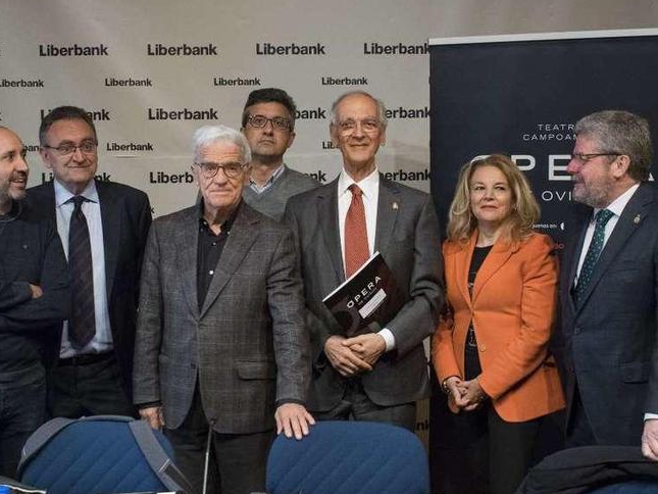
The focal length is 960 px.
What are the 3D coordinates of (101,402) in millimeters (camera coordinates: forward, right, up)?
(3470, -833, -570)

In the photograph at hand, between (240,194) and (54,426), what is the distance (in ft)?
3.11

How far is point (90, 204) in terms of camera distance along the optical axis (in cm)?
354

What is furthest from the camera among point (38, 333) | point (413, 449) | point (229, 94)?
point (229, 94)

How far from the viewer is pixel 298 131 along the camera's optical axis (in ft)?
15.8

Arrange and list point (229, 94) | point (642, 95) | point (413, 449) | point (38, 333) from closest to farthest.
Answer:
point (413, 449), point (38, 333), point (642, 95), point (229, 94)

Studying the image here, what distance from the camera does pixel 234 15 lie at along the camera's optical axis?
4.80 m

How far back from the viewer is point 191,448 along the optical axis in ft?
10.1

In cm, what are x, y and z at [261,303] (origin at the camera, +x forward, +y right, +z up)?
(309, -22, -18)

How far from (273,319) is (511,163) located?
3.53 ft

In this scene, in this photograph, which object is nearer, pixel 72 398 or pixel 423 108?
pixel 72 398

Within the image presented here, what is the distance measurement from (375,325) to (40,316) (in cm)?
112

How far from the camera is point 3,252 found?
3.17 meters

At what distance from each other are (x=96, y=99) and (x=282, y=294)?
218 centimetres

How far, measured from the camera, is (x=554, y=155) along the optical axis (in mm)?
3891

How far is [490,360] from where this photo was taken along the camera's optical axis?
3355 millimetres

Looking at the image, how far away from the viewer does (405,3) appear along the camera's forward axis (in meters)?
4.79

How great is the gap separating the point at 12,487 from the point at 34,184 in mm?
2673

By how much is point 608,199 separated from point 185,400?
1510 mm

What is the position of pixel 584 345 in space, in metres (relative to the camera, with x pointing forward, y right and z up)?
(3.11, 0.82, -0.32)

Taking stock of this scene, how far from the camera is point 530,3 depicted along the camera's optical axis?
477cm

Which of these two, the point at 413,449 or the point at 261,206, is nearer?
the point at 413,449

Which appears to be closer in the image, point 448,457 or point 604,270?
point 604,270
